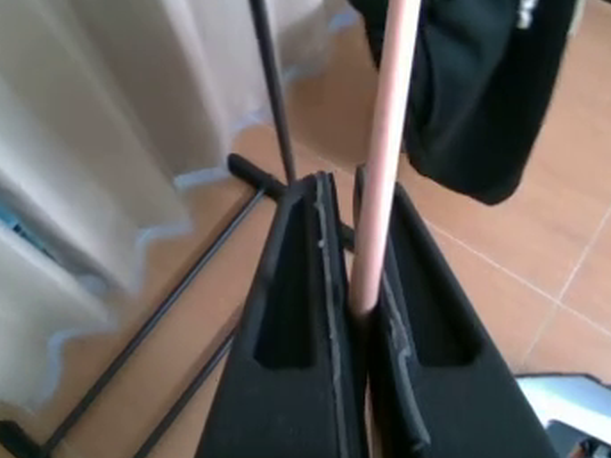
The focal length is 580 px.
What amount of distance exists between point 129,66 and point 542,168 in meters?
0.936

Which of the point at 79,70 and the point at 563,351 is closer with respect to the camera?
the point at 79,70

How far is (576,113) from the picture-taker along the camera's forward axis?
1416 millimetres

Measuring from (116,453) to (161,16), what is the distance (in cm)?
84.7

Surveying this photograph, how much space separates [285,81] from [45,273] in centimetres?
78.4

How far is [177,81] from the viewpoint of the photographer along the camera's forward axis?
1.080 meters

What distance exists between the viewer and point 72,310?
1167mm

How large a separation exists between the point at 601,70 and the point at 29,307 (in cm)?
142.2

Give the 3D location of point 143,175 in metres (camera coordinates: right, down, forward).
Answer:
(-0.311, -0.103, 1.115)

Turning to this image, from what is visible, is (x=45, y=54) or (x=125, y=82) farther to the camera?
(x=125, y=82)

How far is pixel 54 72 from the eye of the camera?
0.815 meters

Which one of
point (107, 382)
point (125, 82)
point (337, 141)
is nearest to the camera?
point (125, 82)

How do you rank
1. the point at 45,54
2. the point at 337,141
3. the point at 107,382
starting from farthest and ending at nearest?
the point at 337,141
the point at 107,382
the point at 45,54

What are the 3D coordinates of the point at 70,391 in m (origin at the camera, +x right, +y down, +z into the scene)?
(-0.499, 0.344, 1.238)

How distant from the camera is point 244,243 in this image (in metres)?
1.346

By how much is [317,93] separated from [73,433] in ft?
3.186

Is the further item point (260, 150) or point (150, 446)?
point (260, 150)

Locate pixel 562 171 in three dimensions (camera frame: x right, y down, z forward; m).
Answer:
(0.593, -0.133, 1.357)

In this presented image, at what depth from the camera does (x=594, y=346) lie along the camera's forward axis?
119.1 cm

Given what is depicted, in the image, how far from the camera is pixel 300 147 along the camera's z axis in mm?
1436

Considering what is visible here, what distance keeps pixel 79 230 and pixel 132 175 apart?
0.480 ft

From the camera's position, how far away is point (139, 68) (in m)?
1.027

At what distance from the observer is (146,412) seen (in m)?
1.209
